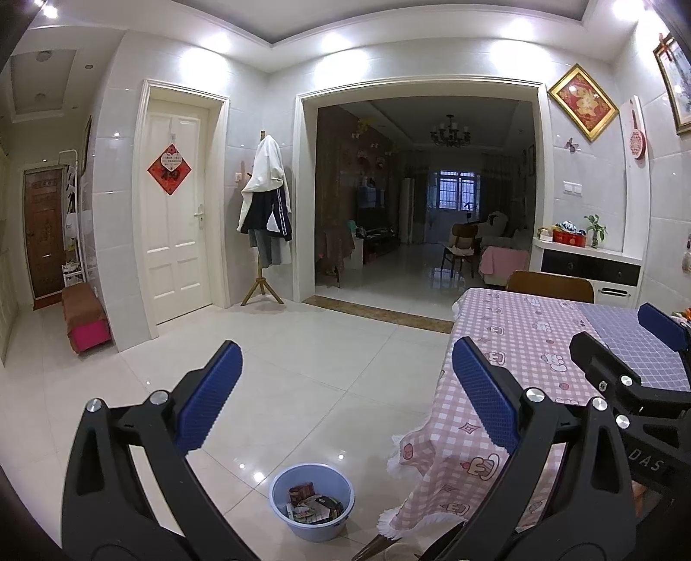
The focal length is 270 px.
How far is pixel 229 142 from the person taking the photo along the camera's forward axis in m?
2.163

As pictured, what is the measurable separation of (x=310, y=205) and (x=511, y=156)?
193.93 inches

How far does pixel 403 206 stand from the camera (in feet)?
19.767

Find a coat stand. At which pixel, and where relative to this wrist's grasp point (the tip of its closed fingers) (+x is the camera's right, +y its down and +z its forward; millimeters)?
(260,278), offset (-887, 75, 2486)

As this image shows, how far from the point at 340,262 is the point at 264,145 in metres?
1.651

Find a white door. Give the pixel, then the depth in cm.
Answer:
[177, 207], 201.2 cm

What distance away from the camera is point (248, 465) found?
2.655 feet

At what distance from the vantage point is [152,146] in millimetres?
1628

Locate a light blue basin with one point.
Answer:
(312, 501)

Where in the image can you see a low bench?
(84, 317)

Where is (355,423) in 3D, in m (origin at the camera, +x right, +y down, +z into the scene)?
(0.037, 0.750, 1.124)

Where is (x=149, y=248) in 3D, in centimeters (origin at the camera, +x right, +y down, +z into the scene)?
(-168.1, -15.6, 180.4)

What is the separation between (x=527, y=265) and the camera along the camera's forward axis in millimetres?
2723

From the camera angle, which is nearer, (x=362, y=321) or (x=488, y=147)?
(x=362, y=321)

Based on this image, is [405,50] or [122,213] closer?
[122,213]

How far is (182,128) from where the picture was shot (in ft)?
6.067

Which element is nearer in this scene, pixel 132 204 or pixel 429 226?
pixel 132 204

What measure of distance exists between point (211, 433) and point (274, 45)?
2.977m

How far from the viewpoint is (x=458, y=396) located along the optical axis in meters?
0.376

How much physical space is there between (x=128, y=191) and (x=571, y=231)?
307.0 centimetres

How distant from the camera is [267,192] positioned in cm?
215.5
